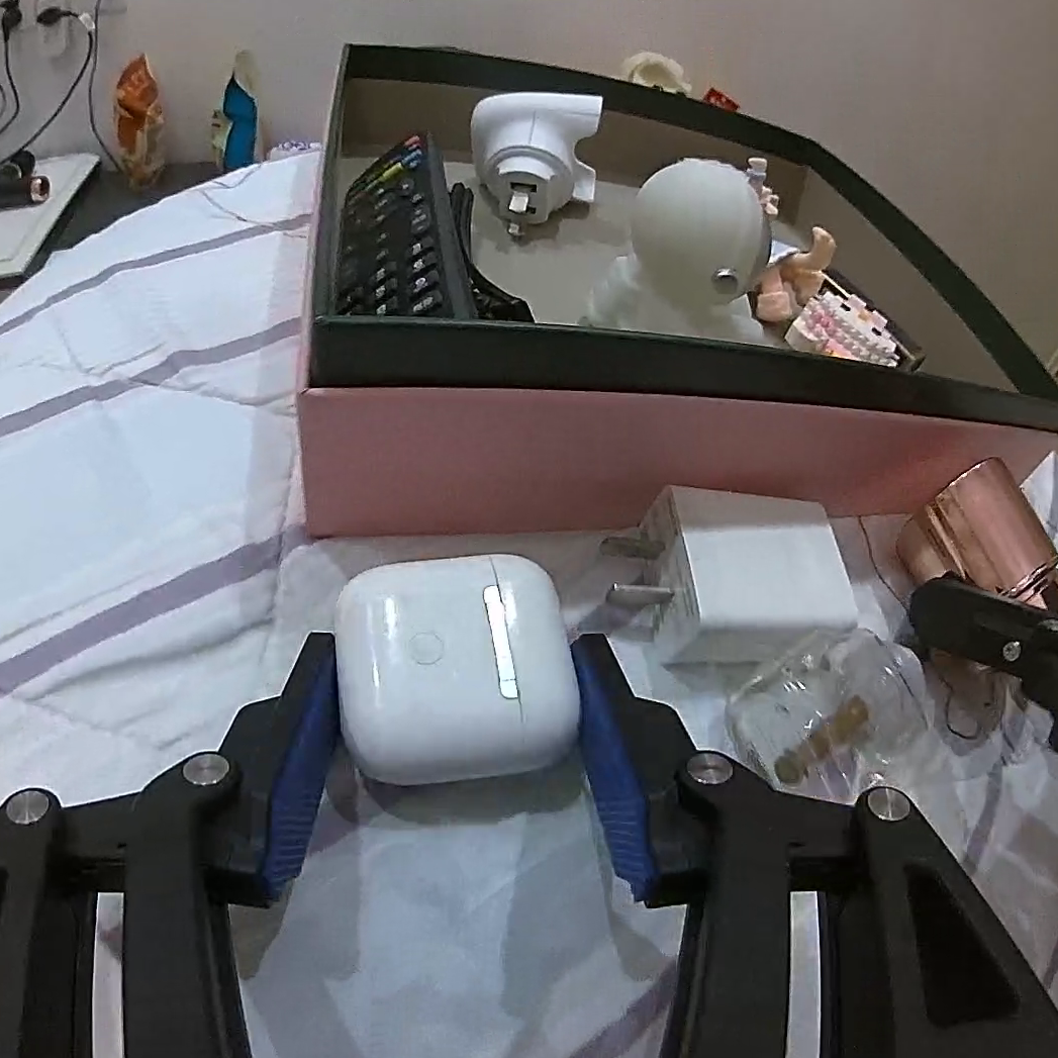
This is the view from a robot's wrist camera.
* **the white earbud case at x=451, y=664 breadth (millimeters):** 42
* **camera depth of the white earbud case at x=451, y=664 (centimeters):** 10.5
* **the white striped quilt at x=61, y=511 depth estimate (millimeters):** 129
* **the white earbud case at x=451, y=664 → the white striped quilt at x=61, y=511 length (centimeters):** 10.0
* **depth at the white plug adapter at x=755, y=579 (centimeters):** 12.3
